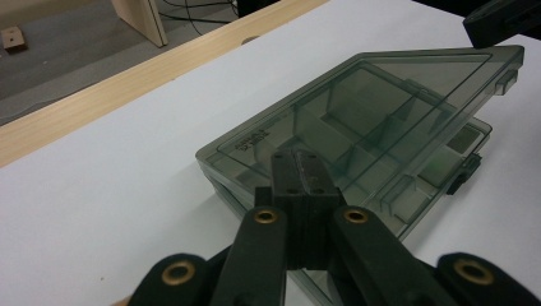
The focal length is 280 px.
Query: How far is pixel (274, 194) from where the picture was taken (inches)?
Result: 3.2 inches.
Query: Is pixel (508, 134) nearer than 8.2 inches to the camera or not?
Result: No.
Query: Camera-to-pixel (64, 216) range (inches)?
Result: 8.8 inches.
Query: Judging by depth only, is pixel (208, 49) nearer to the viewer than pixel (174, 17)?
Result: Yes.
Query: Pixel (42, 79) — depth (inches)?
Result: 58.4 inches.
